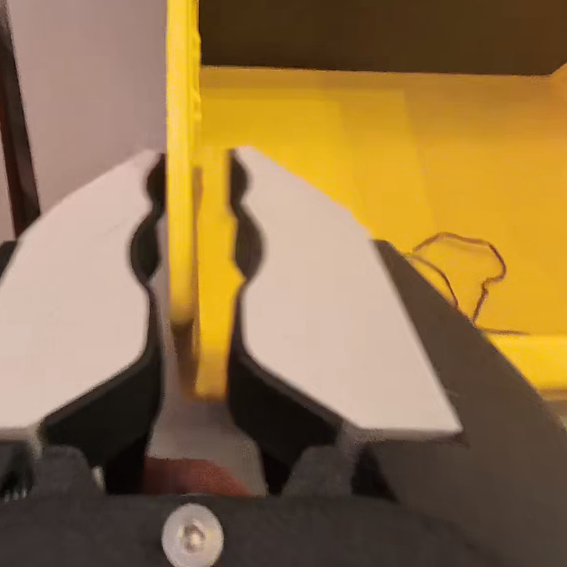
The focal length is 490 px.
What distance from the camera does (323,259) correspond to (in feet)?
0.301

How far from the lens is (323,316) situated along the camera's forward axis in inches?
3.23

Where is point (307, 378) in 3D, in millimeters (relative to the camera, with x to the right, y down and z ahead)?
(2, 12, 73)

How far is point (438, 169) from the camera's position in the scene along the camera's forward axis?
0.238 meters

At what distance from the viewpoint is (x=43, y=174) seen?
19.6cm

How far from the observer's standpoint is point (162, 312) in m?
0.195

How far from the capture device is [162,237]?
0.191m

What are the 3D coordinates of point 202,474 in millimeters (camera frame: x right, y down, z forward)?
(-32, 66, 189)

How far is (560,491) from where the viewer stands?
0.068m

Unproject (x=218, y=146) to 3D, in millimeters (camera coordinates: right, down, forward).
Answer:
(-30, -62, 213)

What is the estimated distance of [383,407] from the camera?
0.237 ft

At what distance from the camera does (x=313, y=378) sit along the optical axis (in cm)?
7.4
